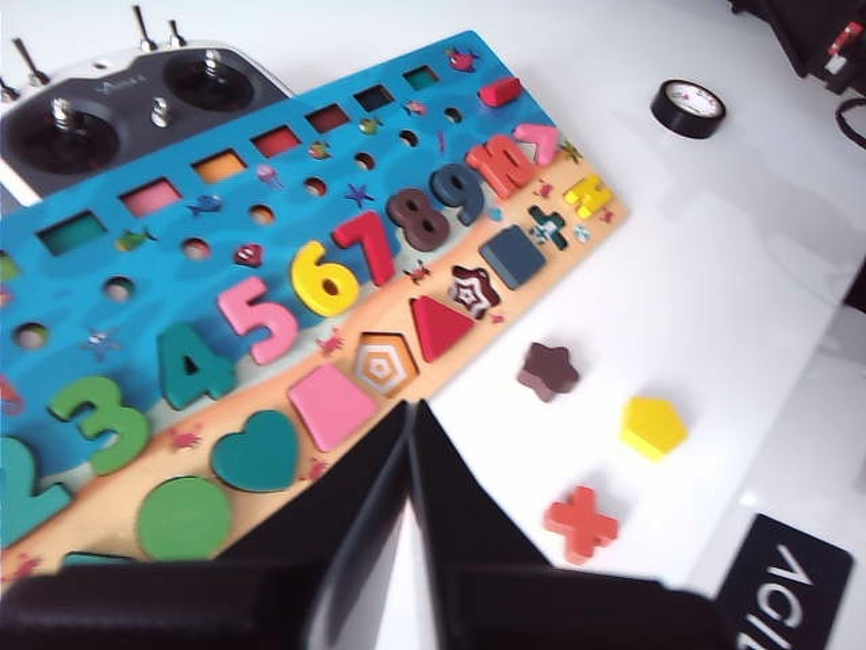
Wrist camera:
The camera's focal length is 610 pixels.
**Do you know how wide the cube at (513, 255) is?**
3.6 cm.

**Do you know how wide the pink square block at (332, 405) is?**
3.2 cm.

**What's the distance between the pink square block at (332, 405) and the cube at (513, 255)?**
16.5 cm.

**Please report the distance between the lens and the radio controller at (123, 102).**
36.5 cm.

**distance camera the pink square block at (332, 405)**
30.8 cm.

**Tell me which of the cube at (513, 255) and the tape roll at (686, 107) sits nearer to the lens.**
The cube.

